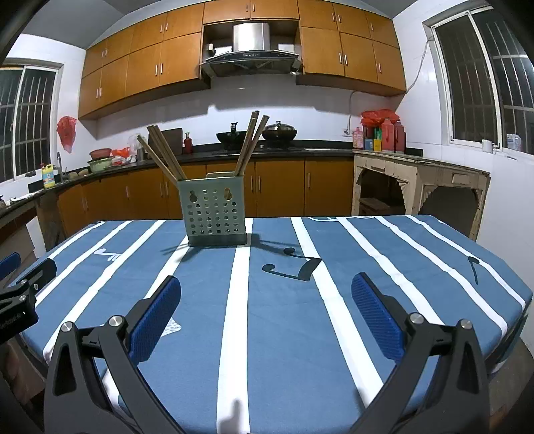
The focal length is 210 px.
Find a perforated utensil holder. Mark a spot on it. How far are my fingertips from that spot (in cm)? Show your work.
Where the fingertips would meet: pixel (268, 273), depth ≈ 12.9 cm
Perforated utensil holder: pixel (212, 202), depth ≈ 38.7 cm
Forward = object depth − fingertip depth = 38.7 − 12.9 = 25.8 cm
Right of the fingertips ≈ -10.5 cm
Down from the fingertips ≈ -6.3 cm
Distance = √(forward² + right² + down²) = √(25.8² + (-10.5)² + (-6.3)²) = 28.6 cm
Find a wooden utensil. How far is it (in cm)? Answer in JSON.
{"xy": [254, 115], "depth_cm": 30.6}
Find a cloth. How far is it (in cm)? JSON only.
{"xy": [256, 350], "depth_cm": 18.7}
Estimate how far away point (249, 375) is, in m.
0.156
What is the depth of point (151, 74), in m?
1.356
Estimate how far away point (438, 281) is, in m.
0.252
